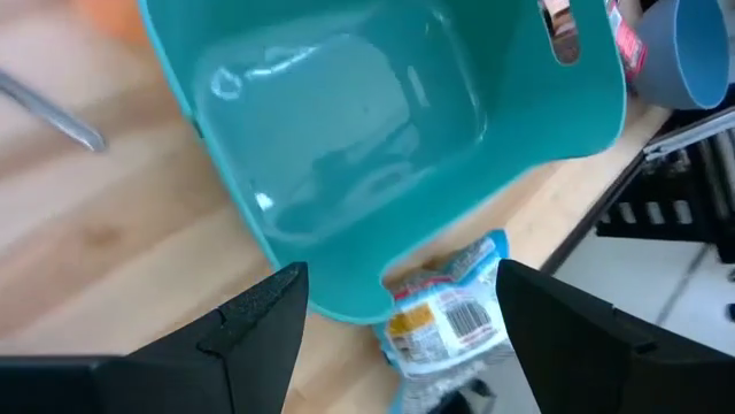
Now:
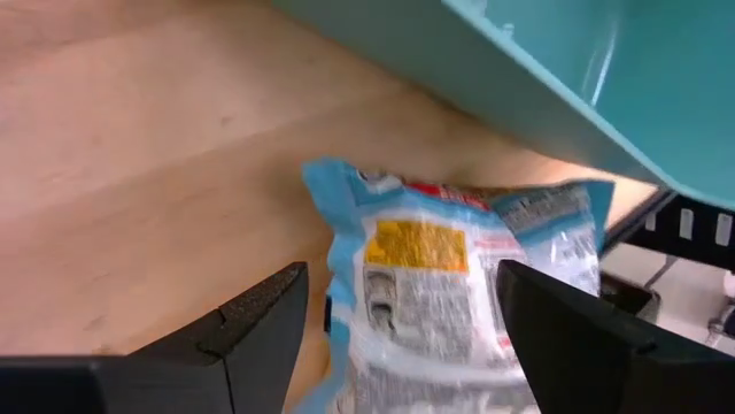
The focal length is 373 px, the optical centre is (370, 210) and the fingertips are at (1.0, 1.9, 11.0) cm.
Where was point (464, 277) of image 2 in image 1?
[434, 323]
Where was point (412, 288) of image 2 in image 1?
[411, 339]
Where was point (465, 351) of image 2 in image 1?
[445, 353]
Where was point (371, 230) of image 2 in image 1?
[387, 322]
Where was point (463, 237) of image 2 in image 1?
[427, 304]
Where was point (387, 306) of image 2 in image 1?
[406, 348]
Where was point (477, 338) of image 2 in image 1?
[448, 346]
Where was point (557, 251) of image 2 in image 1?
[478, 286]
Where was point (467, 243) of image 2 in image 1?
[430, 306]
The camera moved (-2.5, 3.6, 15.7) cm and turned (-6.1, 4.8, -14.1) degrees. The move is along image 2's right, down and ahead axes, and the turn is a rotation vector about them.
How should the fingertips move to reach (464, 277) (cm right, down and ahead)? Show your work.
Match in image 1: (434, 323)
Lens distortion: small
Without the rotation = (434, 323) rotated by (6.1, -4.8, 14.1) degrees = (378, 288)
Disparity in x = 378 - 464 = -86 px
Pixels from centre = 378 - 370 = 8 px
Depth = (focal length * move right - pixels from centre * move ahead) / disparity = (373 * (-2.5) - 8 * 15.7) / (-86) = (-932.5 - 125.6) / (-86) = -1058.1 / (-86) = 12.3 cm
Right of the camera = (x - centre x) * depth / focal length = (464 - 370) * 12.3 / 373 = 3.1 cm
Down from the camera = (y - centre y) * depth / focal length = (277 - 210) * 12.3 / 373 = 2.2 cm
Offset = (right, down, depth) - fingertips = (3.1, 2.2, 12.3) - (1.0, 1.9, 11.0) = (2.1, 0.3, 1.3) cm
Between the fingers? maybe
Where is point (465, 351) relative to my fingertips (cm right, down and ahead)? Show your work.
Match in image 1: (445, 353)
Lens distortion: small
Without the rotation = (445, 353) rotated by (6.1, -4.8, 14.1) degrees = (381, 318)
Disparity in x = 381 - 465 = -84 px
Pixels from centre = 381 - 370 = 11 px
Depth = (focal length * move right - pixels from centre * move ahead) / disparity = (373 * (-2.5) - 11 * 15.7) / (-84) = (-932.5 - 172.7) / (-84) = -1105.2 / (-84) = 13.2 cm
Right of the camera = (x - centre x) * depth / focal length = (465 - 370) * 13.2 / 373 = 3.4 cm
Down from the camera = (y - centre y) * depth / focal length = (351 - 210) * 13.2 / 373 = 5.0 cm
Offset = (right, down, depth) - fingertips = (3.4, 5.0, 13.2) - (1.0, 1.9, 11.0) = (2.4, 3.1, 2.2) cm
Between the fingers? no
